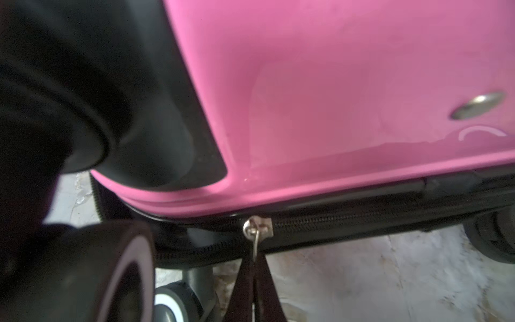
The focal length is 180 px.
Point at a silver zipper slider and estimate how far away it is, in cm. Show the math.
Location: (263, 229)
Edge pixels: (249, 240), (273, 231)
Apparent span = √((273 − 249)² + (240 − 231)²) = 26 px
True span ≈ 1.3 cm
Depth = focal length × true span / apparent span = 180 × 1.3 / 26 = 9.0 cm
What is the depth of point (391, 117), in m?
0.060
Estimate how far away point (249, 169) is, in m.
0.075
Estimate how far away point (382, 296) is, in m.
0.175
